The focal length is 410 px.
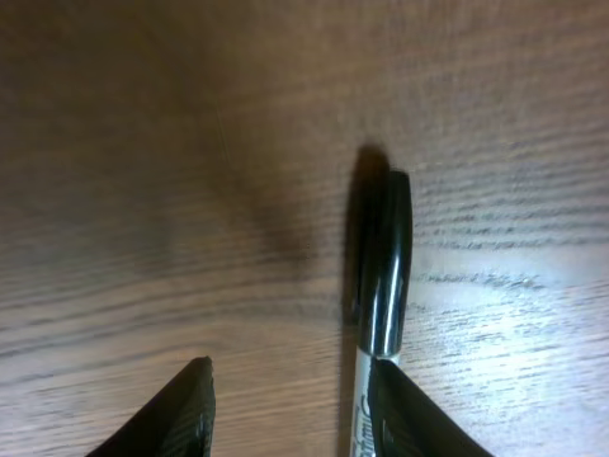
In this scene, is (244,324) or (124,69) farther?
(244,324)

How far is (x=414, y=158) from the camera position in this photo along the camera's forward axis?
0.110 meters

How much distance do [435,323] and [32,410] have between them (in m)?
0.136

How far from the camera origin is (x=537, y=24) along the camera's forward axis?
100mm

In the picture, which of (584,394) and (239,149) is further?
(584,394)

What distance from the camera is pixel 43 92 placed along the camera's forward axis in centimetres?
10.3

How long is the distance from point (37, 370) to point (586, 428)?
0.183 meters

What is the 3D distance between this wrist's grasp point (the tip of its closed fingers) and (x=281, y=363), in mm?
37

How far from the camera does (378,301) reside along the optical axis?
109mm

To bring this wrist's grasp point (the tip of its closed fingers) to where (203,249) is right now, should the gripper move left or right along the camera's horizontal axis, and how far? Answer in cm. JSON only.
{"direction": "left", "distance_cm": 2.6}

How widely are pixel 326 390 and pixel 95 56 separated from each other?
11.7cm

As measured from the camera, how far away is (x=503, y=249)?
0.389 feet

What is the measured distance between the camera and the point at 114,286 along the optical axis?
0.396 ft

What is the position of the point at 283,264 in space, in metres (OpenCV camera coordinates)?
(-0.006, 0.010, 0.119)

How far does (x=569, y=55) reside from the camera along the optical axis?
10.2 centimetres

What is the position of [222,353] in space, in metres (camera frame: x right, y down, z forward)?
(-0.026, 0.039, 0.129)

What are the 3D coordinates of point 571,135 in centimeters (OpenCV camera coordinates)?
(7.0, -2.4, 10.8)

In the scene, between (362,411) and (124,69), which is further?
(362,411)

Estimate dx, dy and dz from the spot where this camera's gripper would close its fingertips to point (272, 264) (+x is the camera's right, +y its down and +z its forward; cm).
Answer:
(-0.7, -2.4, 2.4)

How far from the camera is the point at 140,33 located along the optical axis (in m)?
0.099

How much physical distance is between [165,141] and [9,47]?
4.4 centimetres

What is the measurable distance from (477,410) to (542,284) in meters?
0.048

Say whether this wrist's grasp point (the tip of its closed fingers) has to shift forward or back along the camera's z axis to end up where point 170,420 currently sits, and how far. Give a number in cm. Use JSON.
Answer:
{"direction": "back", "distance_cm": 3.1}

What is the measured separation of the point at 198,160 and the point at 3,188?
0.183 ft

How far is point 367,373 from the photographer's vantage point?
0.121 m
